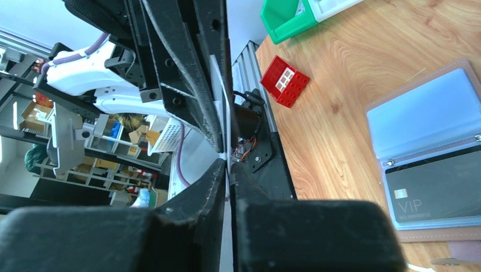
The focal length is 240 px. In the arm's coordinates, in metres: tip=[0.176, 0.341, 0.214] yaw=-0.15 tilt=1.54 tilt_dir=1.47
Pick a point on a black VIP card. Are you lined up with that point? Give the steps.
Black VIP card: pixel (437, 190)
Going straight down, the gripper lands at: (399, 220)
Gap right in the image ≈ 0.046 m
Gap up in the image ≈ 0.012 m
Image right, in the arm's axes = (cos(yaw), sin(yaw)) = (cos(-0.15), sin(-0.15)) = (0.989, -0.149)
Image up, in the arm's axes = (-sin(yaw), cos(yaw)) = (0.149, 0.989)
Move = gap right × image right + gap up × image up = 0.046 × (0.989, -0.149) + 0.012 × (0.149, 0.989) = (0.047, 0.005) m
Target = tip + move = (0.176, 0.341) + (0.047, 0.005) = (0.223, 0.346) m
Length of the move = √(0.047² + 0.005²) = 0.047 m
Lined up (within 0.02 m)? 0.047 ≥ 0.02, so no
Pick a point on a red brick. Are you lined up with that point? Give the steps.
Red brick: pixel (285, 81)
Going straight down, the gripper lands at: (399, 220)
Gap right in the image ≈ -0.088 m
Gap up in the image ≈ 0.267 m
Image right, in the arm's axes = (cos(yaw), sin(yaw)) = (cos(-0.15), sin(-0.15)) = (0.989, -0.149)
Image up, in the arm's axes = (-sin(yaw), cos(yaw)) = (0.149, 0.989)
Move = gap right × image right + gap up × image up = -0.088 × (0.989, -0.149) + 0.267 × (0.149, 0.989) = (-0.047, 0.277) m
Target = tip + move = (0.176, 0.341) + (-0.047, 0.277) = (0.129, 0.618) m
Length of the move = √((-0.047)² + 0.277²) = 0.281 m
Lined up (within 0.02 m)? 0.281 ≥ 0.02, so no
